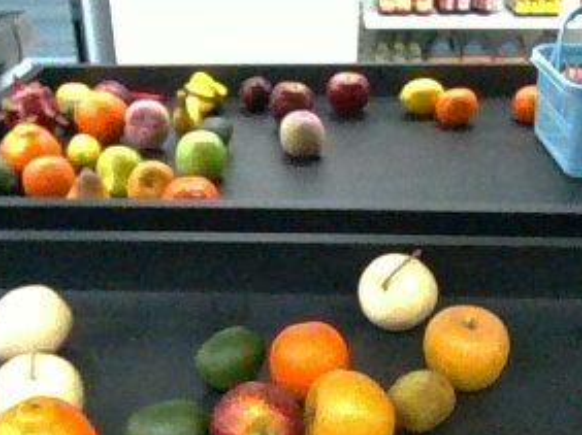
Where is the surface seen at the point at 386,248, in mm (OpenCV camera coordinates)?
(121, 40, 1038)

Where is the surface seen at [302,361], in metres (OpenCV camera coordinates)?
(0.011, 0.145, 0.811)

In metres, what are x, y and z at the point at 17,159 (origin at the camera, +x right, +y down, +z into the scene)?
(-0.469, -0.096, 1.444)

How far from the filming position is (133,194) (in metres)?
1.36

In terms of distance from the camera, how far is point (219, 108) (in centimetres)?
188.8

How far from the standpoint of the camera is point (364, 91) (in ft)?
6.08

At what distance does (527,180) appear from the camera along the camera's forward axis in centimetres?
146.6

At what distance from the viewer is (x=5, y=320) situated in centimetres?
88.4

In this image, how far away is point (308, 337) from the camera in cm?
83.0

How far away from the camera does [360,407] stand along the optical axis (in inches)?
28.41

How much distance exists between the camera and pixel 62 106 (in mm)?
1731

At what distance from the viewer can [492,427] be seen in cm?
78.8
